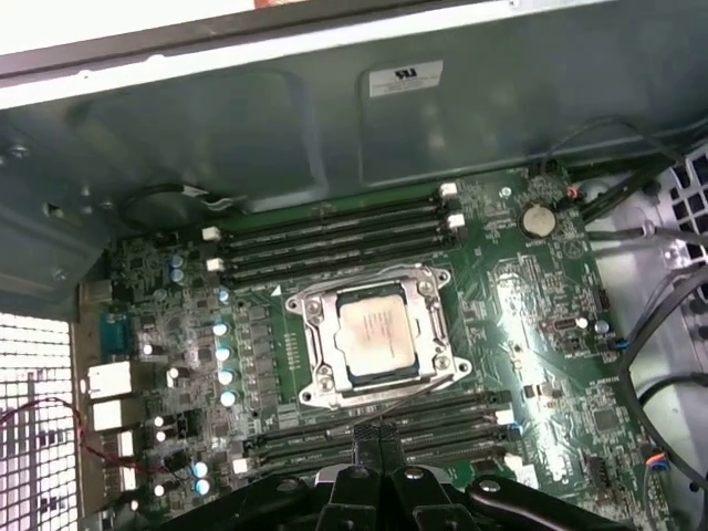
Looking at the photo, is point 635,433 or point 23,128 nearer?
point 23,128

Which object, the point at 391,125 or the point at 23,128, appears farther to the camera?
the point at 391,125

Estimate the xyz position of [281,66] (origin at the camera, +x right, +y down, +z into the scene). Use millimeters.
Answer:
(-26, -74, 160)

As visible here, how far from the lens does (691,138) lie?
274 mm

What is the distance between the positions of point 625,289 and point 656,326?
6.5cm

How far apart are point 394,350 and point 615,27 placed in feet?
0.601

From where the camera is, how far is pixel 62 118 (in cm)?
16.5

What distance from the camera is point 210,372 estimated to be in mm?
265

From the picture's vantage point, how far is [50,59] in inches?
5.45

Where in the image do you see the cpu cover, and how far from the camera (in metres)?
(312, 332), 0.264 metres

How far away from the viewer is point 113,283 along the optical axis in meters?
0.256

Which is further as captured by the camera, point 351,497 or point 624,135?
point 624,135

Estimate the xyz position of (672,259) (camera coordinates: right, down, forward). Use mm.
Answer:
(209, -7, 283)

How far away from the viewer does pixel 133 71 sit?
13.8cm

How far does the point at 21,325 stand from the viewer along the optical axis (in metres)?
0.202

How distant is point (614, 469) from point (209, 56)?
287mm

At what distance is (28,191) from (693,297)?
14.38 inches

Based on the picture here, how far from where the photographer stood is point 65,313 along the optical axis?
234 mm
